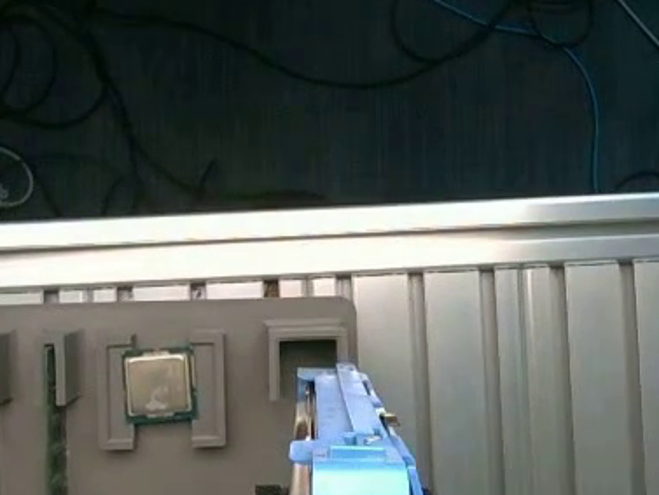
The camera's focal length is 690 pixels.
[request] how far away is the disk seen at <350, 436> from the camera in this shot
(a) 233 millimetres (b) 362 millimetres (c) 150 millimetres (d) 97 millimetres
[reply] (c) 150 millimetres
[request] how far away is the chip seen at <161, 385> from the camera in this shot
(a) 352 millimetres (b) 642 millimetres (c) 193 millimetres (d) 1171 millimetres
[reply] (a) 352 millimetres
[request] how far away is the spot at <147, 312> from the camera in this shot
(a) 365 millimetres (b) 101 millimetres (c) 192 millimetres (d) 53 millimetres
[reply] (a) 365 millimetres
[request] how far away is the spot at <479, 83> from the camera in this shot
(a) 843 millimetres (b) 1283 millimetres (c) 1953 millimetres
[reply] (b) 1283 millimetres
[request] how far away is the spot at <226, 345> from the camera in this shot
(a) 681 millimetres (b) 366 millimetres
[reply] (b) 366 millimetres
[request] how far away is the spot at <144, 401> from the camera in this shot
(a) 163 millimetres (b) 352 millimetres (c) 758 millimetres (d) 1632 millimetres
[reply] (b) 352 millimetres
